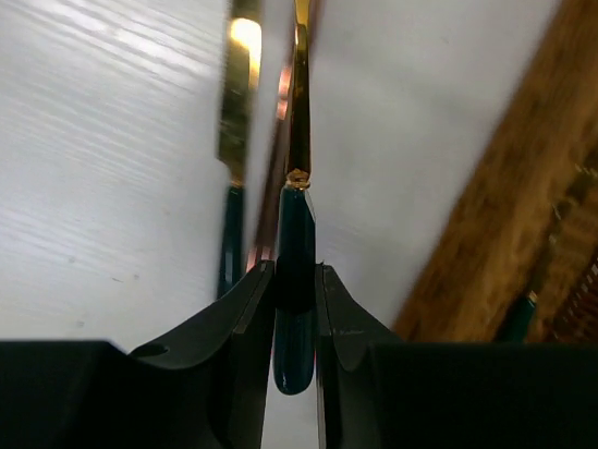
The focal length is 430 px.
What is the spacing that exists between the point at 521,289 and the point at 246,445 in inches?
8.84

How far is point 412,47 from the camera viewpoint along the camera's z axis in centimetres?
21.2

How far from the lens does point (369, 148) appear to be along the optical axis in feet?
0.74

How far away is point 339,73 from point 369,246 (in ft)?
0.31

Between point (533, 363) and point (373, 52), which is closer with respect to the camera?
point (533, 363)

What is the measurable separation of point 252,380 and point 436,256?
0.18 metres

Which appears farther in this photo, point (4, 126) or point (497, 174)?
point (497, 174)

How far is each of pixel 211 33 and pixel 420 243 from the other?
0.16m

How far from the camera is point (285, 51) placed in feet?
0.67

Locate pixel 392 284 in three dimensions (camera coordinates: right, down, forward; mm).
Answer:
(55, 35, 251)

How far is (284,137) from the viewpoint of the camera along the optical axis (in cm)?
21.5

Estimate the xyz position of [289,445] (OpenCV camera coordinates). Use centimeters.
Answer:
(-0.6, 14.1, 27.3)

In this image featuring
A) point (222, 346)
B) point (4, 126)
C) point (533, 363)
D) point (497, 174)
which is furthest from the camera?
point (497, 174)

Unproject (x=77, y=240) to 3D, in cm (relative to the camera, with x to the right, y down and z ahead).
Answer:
(-11.0, 0.8, 21.4)

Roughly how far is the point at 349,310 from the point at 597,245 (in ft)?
0.77

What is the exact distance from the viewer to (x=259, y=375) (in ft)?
0.34

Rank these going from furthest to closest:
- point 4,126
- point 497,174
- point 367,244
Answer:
point 367,244, point 497,174, point 4,126

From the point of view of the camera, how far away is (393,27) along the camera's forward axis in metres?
0.21

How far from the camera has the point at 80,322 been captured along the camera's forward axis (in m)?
0.23

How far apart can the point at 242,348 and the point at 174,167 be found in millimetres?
151

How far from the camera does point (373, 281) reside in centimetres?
24.8

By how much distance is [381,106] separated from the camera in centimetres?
21.9

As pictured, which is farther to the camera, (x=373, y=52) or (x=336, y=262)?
(x=336, y=262)
